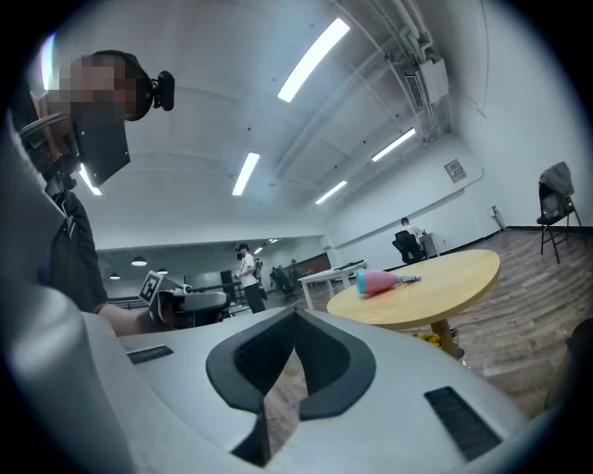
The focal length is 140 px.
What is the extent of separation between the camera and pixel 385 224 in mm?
4425

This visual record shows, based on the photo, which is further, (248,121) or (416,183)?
(416,183)

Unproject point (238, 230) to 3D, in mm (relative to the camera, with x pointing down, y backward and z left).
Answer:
(-216, -4447, 1850)

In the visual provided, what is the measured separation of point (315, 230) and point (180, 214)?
525.6 cm

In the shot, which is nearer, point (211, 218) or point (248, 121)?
point (248, 121)

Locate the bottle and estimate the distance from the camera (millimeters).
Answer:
(382,280), 428 millimeters

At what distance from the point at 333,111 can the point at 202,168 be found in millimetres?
3383

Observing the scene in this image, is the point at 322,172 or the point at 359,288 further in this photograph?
the point at 322,172

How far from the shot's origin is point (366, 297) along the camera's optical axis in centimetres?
46.1

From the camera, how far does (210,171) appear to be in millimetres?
3229

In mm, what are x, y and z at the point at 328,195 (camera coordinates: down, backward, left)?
(-1354, -4470, -1123)

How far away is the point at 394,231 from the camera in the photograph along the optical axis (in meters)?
4.251

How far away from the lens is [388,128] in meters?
2.834

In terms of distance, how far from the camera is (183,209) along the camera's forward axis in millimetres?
3510

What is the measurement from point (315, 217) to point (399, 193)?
12.118 feet

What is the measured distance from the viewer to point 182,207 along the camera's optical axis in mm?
3478

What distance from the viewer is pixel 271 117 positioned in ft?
7.786

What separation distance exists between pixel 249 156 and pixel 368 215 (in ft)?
14.786
